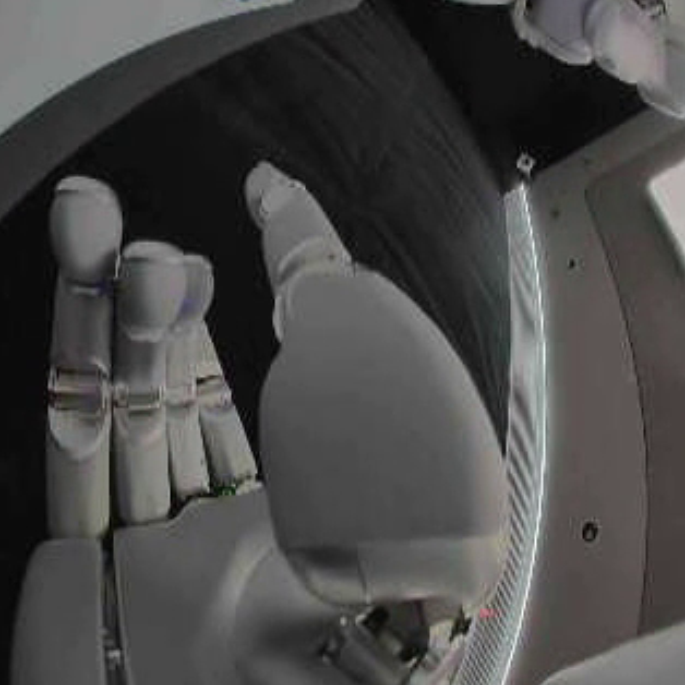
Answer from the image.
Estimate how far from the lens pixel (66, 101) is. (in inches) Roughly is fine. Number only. 4
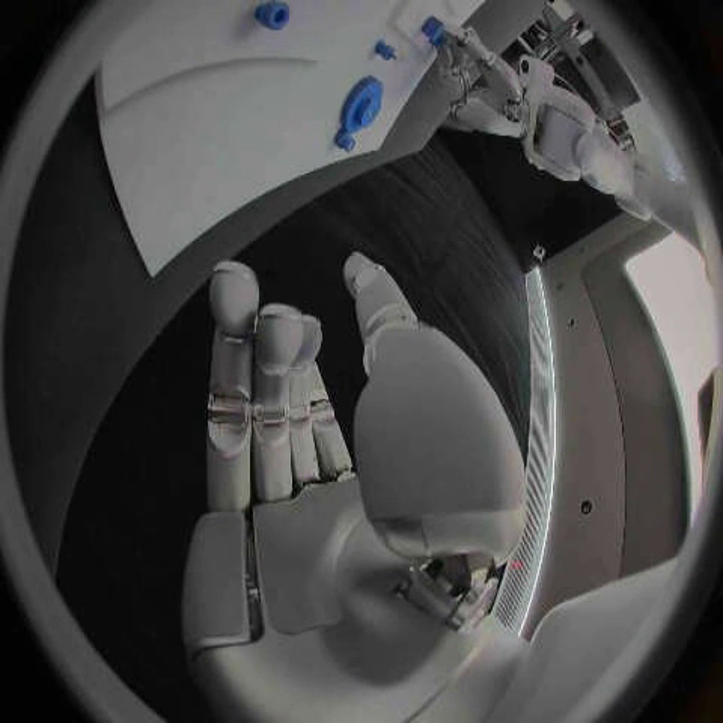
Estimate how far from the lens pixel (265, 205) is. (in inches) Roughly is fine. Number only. 8
